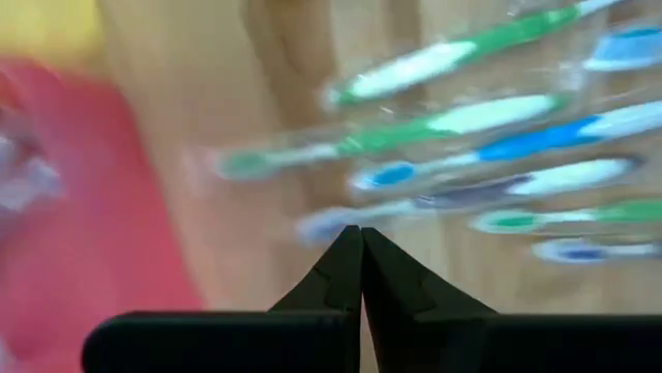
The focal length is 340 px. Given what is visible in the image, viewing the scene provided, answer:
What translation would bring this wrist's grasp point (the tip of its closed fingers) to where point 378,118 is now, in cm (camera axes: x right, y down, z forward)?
(1.3, -5.6, 6.7)

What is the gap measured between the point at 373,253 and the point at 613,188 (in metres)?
0.173

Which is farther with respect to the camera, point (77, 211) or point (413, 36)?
point (77, 211)

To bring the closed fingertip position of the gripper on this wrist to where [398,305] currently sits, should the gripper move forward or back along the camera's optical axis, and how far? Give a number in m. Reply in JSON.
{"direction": "back", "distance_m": 0.042}

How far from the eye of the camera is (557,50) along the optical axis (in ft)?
0.536

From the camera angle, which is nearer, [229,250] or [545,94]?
[545,94]

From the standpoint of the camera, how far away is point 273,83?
175 mm

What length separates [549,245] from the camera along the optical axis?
19.2 cm

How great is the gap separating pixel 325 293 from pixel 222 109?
143 mm

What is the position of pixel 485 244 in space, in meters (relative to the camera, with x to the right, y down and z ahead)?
(0.088, 0.032, 0.194)

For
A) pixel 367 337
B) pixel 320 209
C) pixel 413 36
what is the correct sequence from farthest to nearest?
pixel 367 337, pixel 320 209, pixel 413 36

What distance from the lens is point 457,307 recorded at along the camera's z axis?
6.0 centimetres

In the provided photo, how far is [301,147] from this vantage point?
183mm

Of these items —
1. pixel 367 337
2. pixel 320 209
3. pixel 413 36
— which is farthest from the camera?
pixel 367 337

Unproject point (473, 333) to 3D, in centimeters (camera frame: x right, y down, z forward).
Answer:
(1.7, 1.8, 4.1)

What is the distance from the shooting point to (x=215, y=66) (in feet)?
0.569

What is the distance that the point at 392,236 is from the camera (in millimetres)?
195

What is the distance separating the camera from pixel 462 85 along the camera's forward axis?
170 millimetres

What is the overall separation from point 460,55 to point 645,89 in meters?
0.095

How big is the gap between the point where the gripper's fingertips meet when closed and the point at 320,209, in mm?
85

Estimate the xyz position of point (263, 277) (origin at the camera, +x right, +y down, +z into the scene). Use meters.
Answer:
(-0.043, 0.054, 0.206)

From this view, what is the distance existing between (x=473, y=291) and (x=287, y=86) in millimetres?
162

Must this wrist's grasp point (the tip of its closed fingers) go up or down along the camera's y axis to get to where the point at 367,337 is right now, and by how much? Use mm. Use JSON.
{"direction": "down", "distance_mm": 75}

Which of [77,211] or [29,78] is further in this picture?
[77,211]

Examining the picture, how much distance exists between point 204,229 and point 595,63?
0.226 m

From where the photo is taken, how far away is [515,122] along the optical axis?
174 mm

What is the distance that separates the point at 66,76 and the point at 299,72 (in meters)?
0.125
